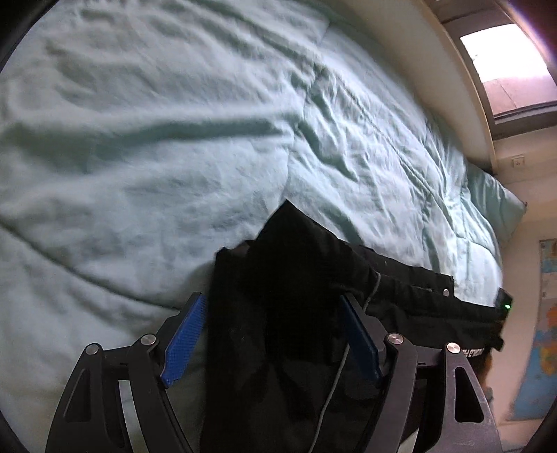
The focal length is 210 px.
[request] What's the distance from my viewpoint to pixel (265, 312) in cm? Roughly is fine. Write numbers in words.
[reply] Thirteen centimetres.
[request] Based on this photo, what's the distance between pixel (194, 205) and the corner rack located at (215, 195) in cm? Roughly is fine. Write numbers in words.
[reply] Not visible.
